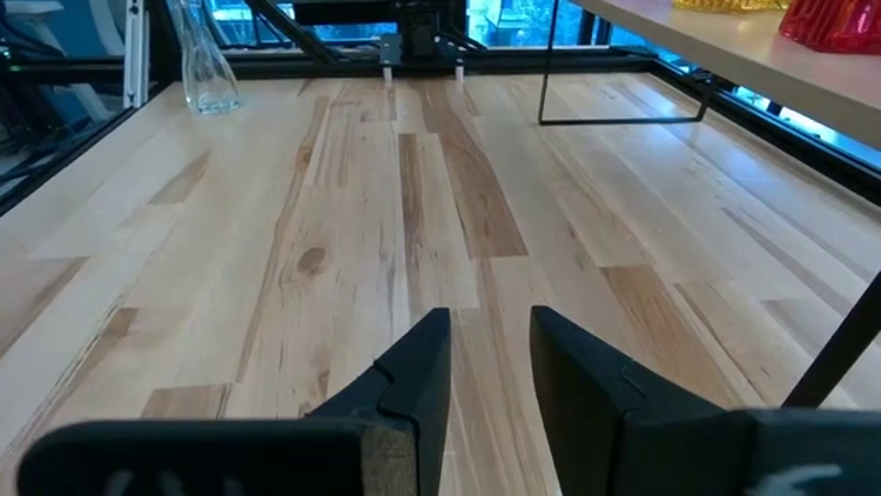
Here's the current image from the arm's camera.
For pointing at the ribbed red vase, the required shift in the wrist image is up.
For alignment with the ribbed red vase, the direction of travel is right.
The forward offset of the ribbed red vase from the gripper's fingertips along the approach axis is 14 cm.
